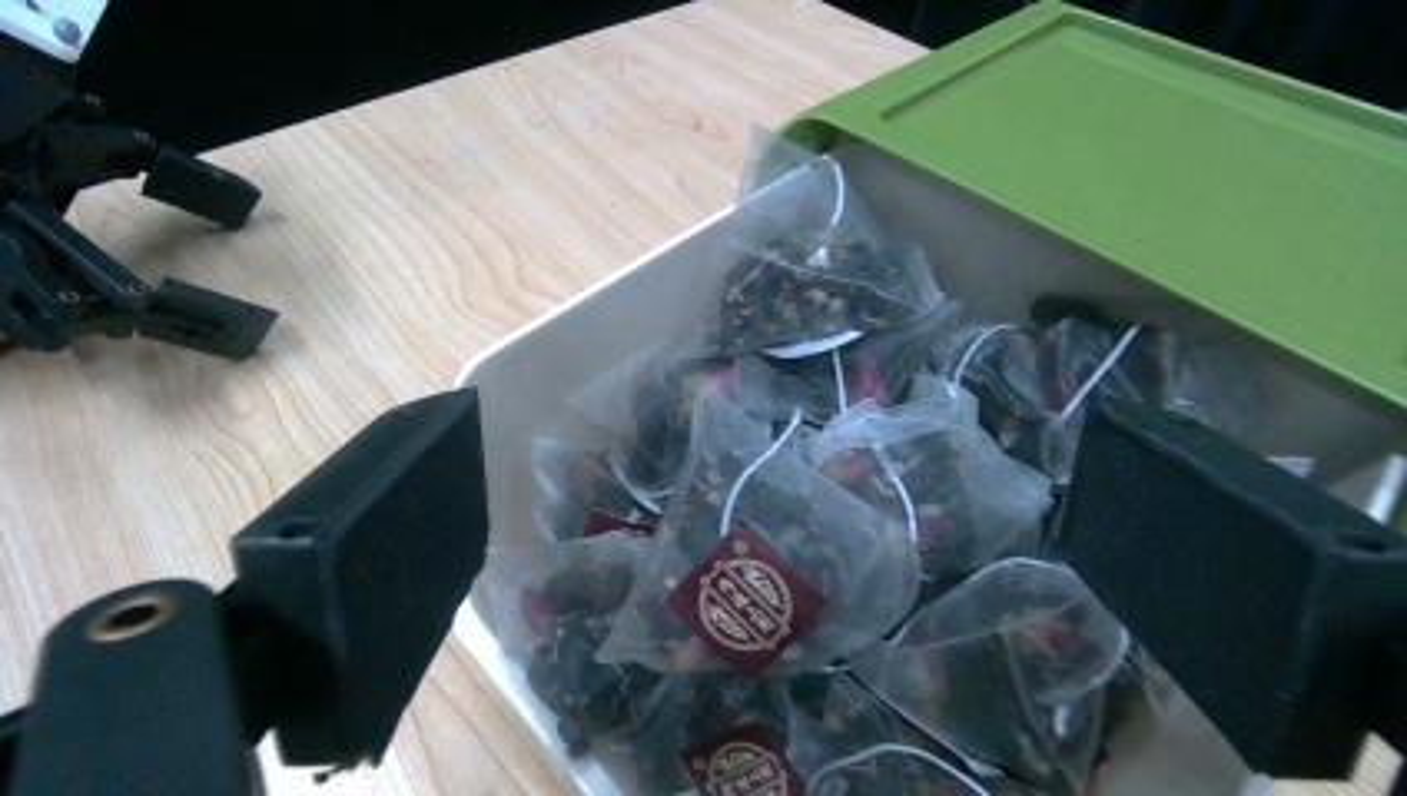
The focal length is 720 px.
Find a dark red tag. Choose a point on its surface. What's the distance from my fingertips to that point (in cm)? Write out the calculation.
Where the fingertips would meet: at (759, 439), depth ≈ 11.2 cm
Dark red tag: at (744, 601), depth ≈ 12.0 cm
Forward = object depth − fingertip depth = 12.0 − 11.2 = 0.8 cm
Right of the fingertips ≈ -0.2 cm
Down from the fingertips ≈ 2.8 cm
Total distance = √(forward² + right² + down²) = √(0.8² + (-0.2)² + 2.8²) = 2.9 cm
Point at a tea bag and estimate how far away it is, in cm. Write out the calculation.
Pixel: (1000, 664)
Opposite edges: (956, 751), (1038, 563)
Size in pixels = √((1038 − 956)² + (751 − 563)²) = 205 px
Real size ≈ 3.7 cm
Depth = focal length × real size ÷ size in pixels = 720 × 3.7 ÷ 205 = 13.0 cm
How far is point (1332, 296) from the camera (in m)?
0.141
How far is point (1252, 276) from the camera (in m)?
0.145
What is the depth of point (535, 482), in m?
0.162
